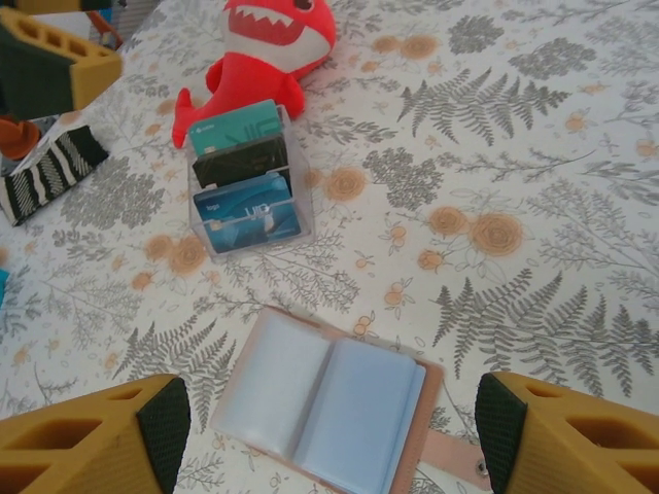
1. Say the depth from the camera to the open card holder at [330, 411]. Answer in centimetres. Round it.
roughly 29cm
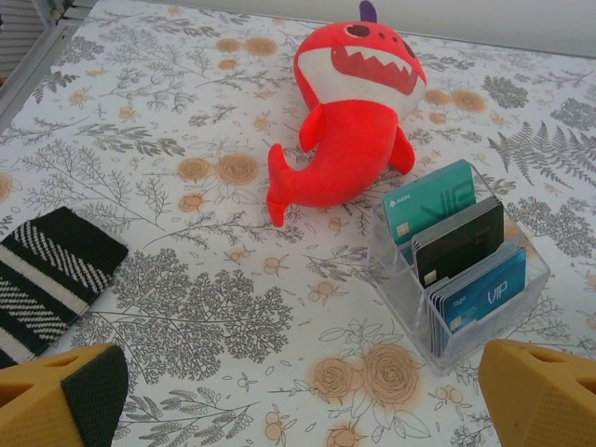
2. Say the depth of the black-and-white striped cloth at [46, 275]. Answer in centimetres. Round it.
roughly 27cm
